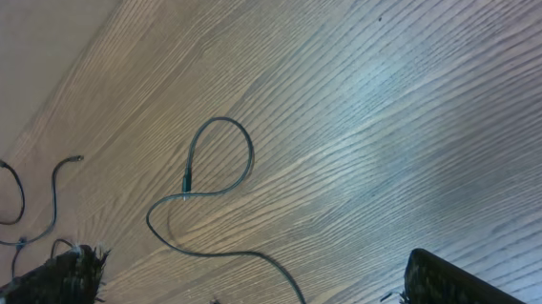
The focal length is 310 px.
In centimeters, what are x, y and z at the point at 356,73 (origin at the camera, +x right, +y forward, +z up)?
(9.8, 36.2, 9.0)

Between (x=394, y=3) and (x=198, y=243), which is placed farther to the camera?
(x=198, y=243)

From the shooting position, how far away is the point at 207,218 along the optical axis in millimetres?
471

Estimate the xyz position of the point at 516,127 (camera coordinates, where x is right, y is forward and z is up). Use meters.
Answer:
(0.238, 0.308, 0.024)

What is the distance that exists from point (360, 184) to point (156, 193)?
0.326 metres

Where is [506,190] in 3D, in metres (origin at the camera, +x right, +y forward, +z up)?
(0.234, 0.317, -0.038)

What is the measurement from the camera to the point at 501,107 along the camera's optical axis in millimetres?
311

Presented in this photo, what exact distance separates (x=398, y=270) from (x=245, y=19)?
36.7 cm

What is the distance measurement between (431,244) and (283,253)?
181 millimetres

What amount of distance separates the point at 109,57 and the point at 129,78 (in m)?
0.060

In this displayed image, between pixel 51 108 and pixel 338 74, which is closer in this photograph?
pixel 338 74

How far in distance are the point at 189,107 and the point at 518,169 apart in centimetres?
40.4

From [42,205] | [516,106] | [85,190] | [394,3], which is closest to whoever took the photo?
[516,106]

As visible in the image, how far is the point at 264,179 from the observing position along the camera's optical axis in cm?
42.4

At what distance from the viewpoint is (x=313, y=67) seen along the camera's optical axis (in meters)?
0.380

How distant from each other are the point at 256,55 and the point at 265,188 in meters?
0.178

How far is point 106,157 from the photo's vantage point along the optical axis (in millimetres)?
548

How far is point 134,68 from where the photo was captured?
0.498m

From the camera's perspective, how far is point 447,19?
12.63 inches

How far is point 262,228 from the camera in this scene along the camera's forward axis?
434 millimetres

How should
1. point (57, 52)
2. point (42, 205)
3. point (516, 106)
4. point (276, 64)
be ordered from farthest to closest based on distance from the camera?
1. point (42, 205)
2. point (57, 52)
3. point (276, 64)
4. point (516, 106)

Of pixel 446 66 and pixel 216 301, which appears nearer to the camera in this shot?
pixel 446 66

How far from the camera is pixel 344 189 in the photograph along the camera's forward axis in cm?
38.2
